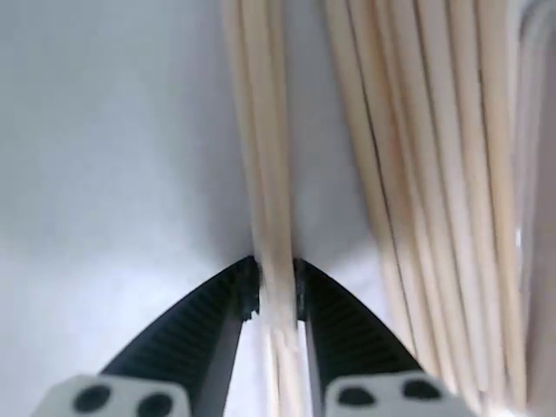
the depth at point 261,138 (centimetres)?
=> 11.9 cm
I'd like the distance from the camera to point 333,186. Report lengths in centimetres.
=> 13.1 cm
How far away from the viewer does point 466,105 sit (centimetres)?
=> 11.7 cm
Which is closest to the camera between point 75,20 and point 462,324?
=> Point 75,20
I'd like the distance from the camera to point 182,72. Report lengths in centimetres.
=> 11.8 cm
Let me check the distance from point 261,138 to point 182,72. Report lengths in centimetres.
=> 3.1 cm
